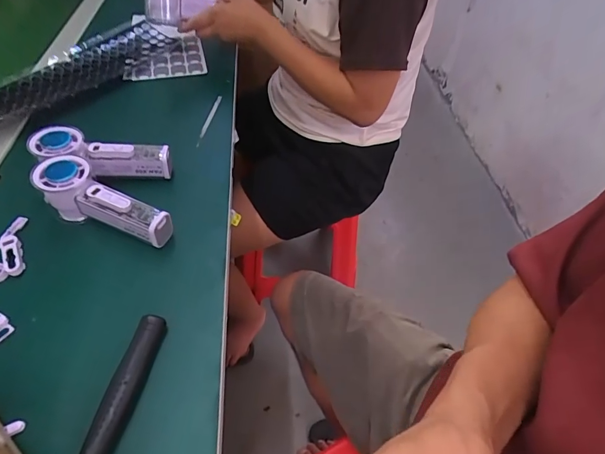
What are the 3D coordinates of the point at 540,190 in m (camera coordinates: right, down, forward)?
(0.756, -0.117, 1.233)

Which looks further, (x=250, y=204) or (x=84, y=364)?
(x=250, y=204)

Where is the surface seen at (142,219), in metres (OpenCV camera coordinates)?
(-0.169, -0.008, 0.410)

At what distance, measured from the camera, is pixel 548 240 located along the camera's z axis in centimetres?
36.5

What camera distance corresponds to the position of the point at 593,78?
3.665 ft

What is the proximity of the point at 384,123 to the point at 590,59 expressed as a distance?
85.0 cm

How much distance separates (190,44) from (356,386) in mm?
643

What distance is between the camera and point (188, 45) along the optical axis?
2.336 feet

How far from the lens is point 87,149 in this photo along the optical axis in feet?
1.499

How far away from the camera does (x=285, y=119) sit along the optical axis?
0.756 meters

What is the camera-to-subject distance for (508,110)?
1391mm

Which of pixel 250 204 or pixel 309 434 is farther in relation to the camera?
pixel 309 434

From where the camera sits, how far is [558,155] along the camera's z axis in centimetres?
118.6

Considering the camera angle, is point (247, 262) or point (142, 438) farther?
point (247, 262)

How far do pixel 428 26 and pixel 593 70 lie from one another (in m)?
0.781

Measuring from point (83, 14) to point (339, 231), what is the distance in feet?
2.477

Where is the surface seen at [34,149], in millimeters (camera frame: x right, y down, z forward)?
(-301, -87, 435)

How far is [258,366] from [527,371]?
0.862 metres

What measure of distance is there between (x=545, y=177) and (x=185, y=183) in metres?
1.153

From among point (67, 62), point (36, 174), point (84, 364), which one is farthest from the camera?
point (67, 62)

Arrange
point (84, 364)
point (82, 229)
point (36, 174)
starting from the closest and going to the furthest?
point (84, 364) < point (36, 174) < point (82, 229)

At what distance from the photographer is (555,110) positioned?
1206 mm

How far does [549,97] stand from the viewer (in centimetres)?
122.2
